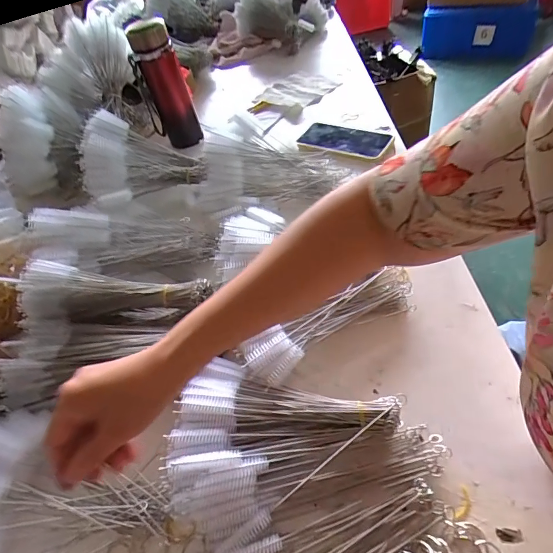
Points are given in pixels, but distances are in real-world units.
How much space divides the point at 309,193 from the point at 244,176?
105mm

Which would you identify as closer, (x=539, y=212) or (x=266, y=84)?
(x=539, y=212)

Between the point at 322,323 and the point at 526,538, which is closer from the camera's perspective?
the point at 526,538

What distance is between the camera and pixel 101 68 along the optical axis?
0.692 m

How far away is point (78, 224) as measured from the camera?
503 millimetres

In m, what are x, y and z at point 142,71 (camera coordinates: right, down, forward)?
(-0.229, -0.351, 0.650)

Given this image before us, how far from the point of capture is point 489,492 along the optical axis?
1.028 feet

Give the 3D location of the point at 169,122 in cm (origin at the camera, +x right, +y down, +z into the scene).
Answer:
(-20.6, -29.6, 73.0)

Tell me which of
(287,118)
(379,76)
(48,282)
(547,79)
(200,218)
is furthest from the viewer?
(379,76)

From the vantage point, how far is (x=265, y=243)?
450 millimetres

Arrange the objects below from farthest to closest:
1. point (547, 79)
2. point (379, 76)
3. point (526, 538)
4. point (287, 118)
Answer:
point (379, 76), point (287, 118), point (526, 538), point (547, 79)

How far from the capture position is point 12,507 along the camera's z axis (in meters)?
0.342

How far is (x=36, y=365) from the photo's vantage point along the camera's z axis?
0.394 meters

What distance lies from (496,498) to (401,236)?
228 mm

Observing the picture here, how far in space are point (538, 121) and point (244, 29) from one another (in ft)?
3.184

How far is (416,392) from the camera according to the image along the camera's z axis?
37.5 centimetres

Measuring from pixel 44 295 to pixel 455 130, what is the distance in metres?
0.415

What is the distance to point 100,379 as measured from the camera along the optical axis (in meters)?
0.278

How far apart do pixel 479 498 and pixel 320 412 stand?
0.470ft

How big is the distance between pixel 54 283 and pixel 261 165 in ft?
1.131

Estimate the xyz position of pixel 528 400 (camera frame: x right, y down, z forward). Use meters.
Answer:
(0.171, 0.084, 0.258)

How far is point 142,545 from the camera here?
330 mm

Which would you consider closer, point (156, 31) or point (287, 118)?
point (156, 31)
